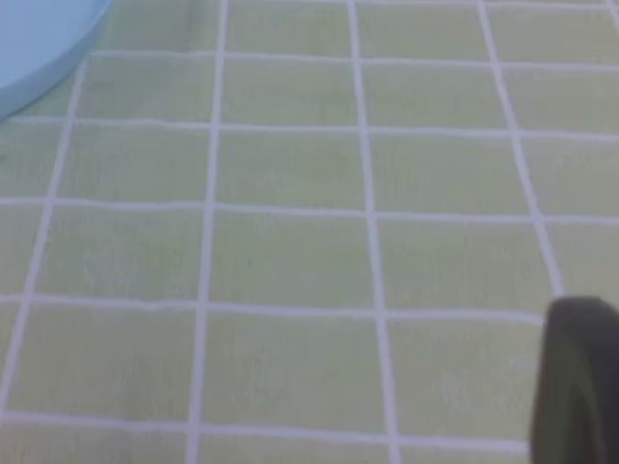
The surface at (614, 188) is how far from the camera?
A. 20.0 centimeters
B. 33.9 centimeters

B

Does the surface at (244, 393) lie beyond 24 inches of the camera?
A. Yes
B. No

B

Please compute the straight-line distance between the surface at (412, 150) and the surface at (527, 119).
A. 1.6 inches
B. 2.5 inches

A

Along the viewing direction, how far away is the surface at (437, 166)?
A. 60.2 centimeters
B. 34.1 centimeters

B

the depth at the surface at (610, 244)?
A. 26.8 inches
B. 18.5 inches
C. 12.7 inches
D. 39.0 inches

C

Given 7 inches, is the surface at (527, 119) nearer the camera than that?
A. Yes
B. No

B

